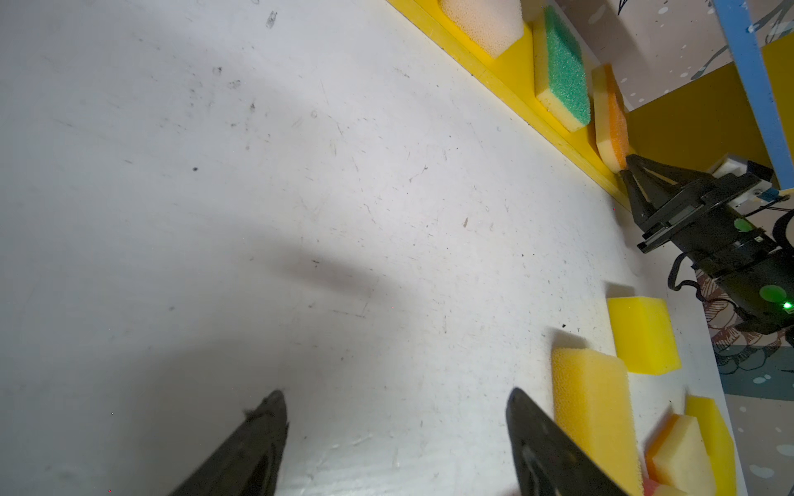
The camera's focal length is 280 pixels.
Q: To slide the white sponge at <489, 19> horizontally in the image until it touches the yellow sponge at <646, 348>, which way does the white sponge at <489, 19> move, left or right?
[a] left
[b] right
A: [b]
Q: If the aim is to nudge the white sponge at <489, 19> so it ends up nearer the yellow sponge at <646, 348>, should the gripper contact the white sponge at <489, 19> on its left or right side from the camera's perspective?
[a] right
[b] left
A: [b]
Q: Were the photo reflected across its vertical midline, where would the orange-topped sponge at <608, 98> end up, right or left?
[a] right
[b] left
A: [b]
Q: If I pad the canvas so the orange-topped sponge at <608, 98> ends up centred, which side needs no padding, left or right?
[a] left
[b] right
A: [a]
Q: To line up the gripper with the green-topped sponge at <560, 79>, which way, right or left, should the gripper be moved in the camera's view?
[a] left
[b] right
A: [b]
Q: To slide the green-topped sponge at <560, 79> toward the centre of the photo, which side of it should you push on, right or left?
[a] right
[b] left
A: [a]
